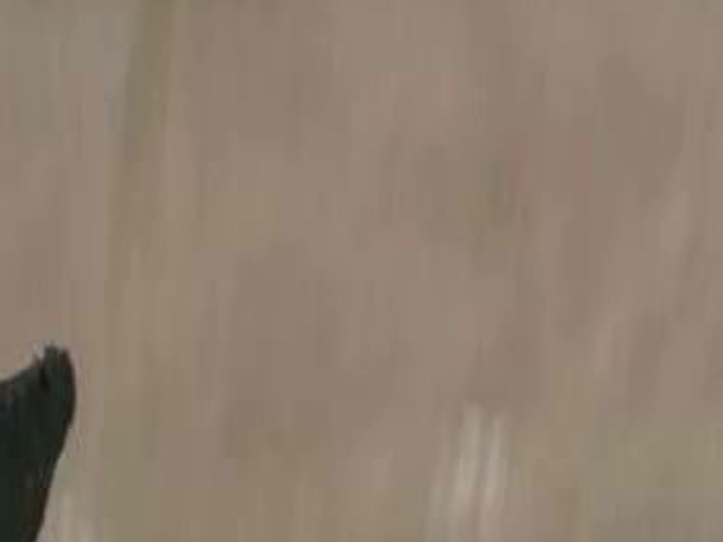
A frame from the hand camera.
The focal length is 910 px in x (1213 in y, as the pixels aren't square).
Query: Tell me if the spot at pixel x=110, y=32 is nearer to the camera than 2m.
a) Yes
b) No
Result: a
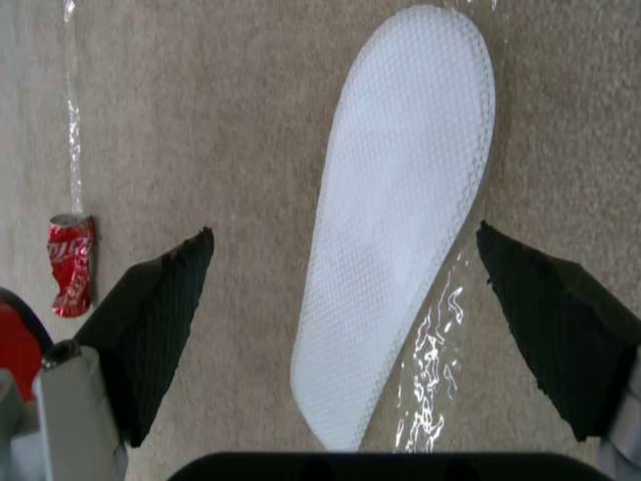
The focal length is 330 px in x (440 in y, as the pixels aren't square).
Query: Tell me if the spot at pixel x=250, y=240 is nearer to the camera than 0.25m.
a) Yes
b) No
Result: b
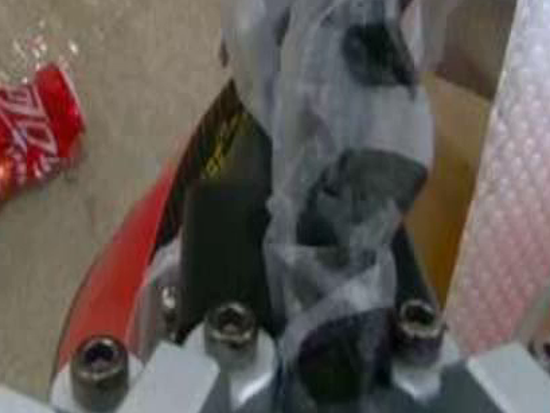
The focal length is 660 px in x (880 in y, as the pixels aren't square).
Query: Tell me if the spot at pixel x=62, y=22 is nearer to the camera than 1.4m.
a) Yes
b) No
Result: a
